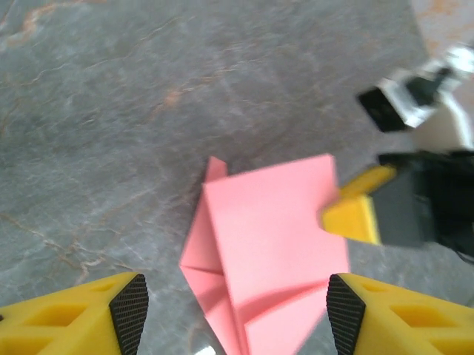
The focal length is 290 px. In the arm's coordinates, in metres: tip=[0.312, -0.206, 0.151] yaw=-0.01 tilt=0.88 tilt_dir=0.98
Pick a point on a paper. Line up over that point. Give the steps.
Paper: pixel (259, 260)
Spot straight below the gripper: (131, 267)
Offset right in the image ≈ 0.073 m
Offset up in the image ≈ 0.004 m
Image right, in the arm's axes = (cos(yaw), sin(yaw)) = (cos(-0.01), sin(-0.01)) = (1.000, -0.010)
Image up, in the arm's axes = (-sin(yaw), cos(yaw)) = (0.010, 1.000)
Move = offset right × image right + offset up × image up = 0.073 × (1.000, -0.010) + 0.004 × (0.010, 1.000) = (0.073, 0.003) m
New position = tip + move = (0.312, -0.206) + (0.073, 0.003) = (0.385, -0.203) m
Distance to move = √(0.073² + 0.003²) = 0.073 m
Lined up already (within 0.02 m)? 0.073 ≥ 0.02, so no
